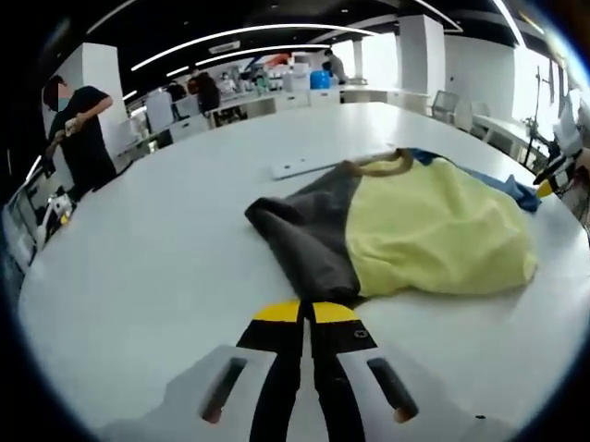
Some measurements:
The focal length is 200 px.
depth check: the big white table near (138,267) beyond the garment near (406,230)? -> yes
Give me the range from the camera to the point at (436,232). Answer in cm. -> about 14.0 cm
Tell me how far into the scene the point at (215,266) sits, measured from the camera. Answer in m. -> about 0.187 m
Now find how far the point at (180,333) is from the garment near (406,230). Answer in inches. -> about 8.8 in
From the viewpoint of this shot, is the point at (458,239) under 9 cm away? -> no
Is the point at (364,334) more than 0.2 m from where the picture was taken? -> no
